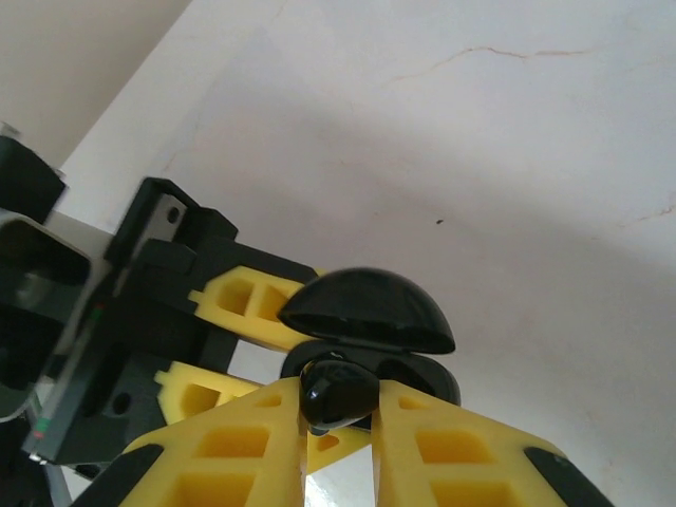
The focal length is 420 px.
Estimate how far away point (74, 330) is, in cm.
12.6
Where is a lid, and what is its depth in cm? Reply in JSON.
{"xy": [367, 306], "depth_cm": 10.0}
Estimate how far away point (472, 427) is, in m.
0.069
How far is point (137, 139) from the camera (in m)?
0.437
